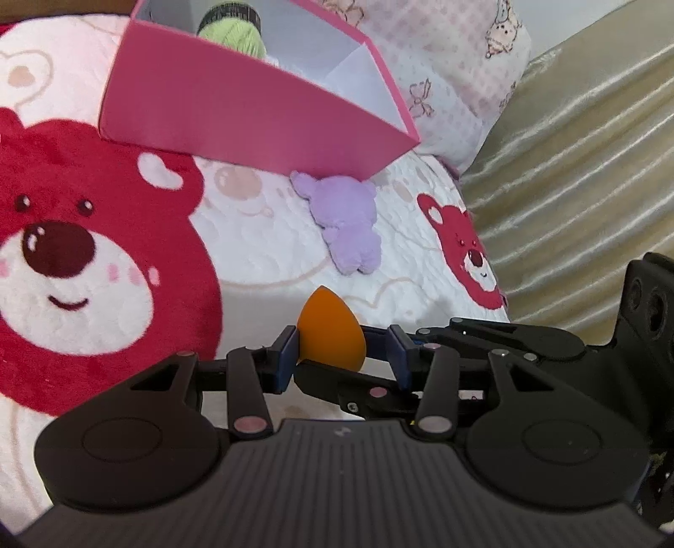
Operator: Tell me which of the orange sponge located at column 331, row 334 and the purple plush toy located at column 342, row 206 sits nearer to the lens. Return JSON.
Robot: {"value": "orange sponge"}
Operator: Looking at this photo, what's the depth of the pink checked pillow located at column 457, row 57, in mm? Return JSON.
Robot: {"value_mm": 433}
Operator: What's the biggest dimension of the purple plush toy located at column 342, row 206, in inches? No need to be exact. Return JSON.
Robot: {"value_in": 4}
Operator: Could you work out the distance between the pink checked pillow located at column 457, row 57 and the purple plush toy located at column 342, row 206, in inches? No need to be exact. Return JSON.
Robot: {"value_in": 15}
